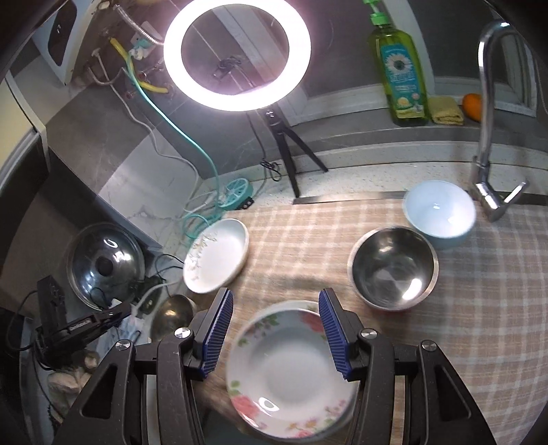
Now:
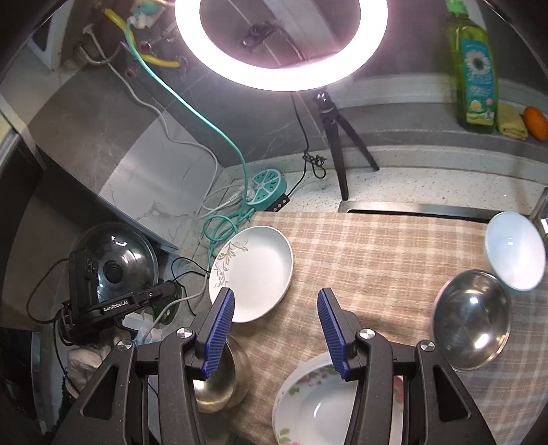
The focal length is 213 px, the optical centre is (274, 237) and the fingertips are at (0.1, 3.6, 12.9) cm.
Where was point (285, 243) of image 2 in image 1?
[243, 230]
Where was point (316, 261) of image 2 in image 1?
[267, 242]
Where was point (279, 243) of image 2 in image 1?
[240, 231]
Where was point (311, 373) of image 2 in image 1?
[256, 324]
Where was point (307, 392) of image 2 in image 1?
[253, 343]
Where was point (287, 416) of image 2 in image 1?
[236, 368]
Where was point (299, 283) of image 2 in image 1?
[253, 260]
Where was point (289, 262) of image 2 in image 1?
[246, 244]
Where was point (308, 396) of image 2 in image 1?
[255, 347]
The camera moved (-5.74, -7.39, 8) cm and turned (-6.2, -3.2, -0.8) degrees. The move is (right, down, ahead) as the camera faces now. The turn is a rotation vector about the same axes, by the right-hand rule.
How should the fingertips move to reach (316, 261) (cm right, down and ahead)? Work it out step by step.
Match in image 1: (267, 242)
Lens distortion: small
Corrected for the turn = (267, 242) rotated by (6.2, 3.2, 0.8) degrees = (279, 219)
Disparity in y = 219 - 261 = -42 px
Pixels from centre = 219 - 237 = -18 px
Depth = (focal length · move down - pixels from centre · move ahead) / disparity = (213 · (-7.39) - (-18) · 8) / (-42) = (-1574.07 - (-144)) / (-42) = -1430.07 / (-42) = 34.0 cm
Right of the camera = (x - centre x) · depth / focal length = (316 - 274) · 34.0 / 213 = 6.7 cm
Down from the camera = (y - centre y) · depth / focal length = (261 - 237) · 34.0 / 213 = 3.8 cm
Offset = (right, down, depth) - fingertips = (6.7, 3.8, 34.0) - (0.1, 3.6, 12.9) = (6.6, 0.2, 21.1) cm
Between the fingers? no
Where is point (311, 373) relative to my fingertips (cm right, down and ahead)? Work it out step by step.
Match in image 1: (256, 324)
Lens distortion: too large to triangulate
Depth by eye ≈ 21.7 cm
Right of the camera ≈ 4.5 cm
Down from the camera ≈ 16.5 cm
Offset = (right, down, depth) - fingertips = (4.5, 16.5, 21.7) - (0.1, 3.6, 12.9) = (4.4, 12.9, 8.8) cm
Between the fingers? no
